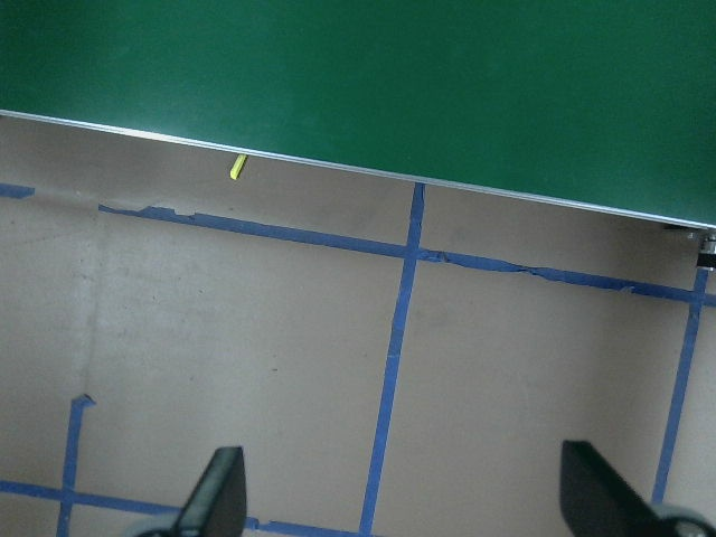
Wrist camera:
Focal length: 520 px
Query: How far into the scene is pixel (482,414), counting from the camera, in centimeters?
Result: 43.6
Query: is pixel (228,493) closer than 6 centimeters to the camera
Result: no
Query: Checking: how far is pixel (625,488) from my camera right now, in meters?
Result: 0.118
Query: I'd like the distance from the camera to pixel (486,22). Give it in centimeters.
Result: 33.8
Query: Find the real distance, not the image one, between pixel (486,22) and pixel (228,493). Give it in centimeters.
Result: 32.2
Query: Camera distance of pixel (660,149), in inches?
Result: 13.6
